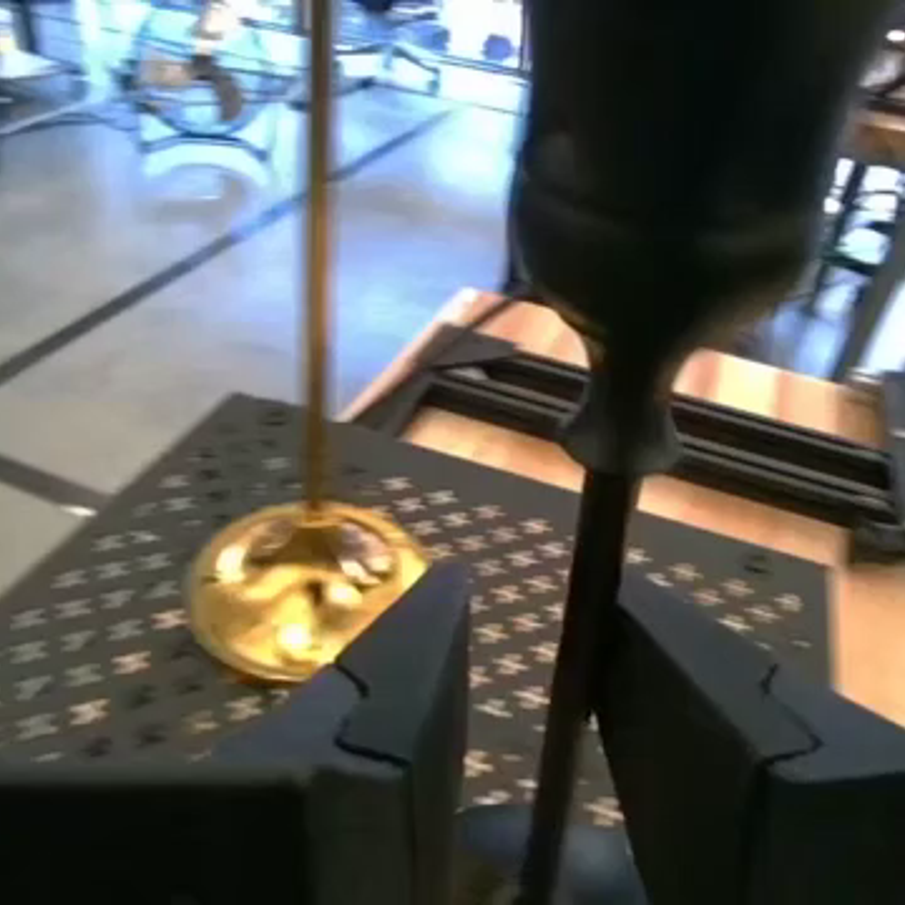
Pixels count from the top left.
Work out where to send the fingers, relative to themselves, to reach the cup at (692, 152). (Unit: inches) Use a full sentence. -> Getting the fingertips onto the cup at (692, 152) requires moving 0.3 inches to the right, 2.2 inches up and 1.3 inches back.
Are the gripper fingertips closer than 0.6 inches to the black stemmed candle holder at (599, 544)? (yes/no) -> no
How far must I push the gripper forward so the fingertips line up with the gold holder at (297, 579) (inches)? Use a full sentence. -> Depth-wise, along the approach, the gold holder at (297, 579) lies in front of the fingers by 3.7 inches.
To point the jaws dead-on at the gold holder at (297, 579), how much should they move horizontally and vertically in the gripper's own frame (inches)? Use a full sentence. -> In the tool frame, pointing the fingers straight at the gold holder at (297, 579) calls for a shift of 2.1 inches to the left and 1.9 inches down.
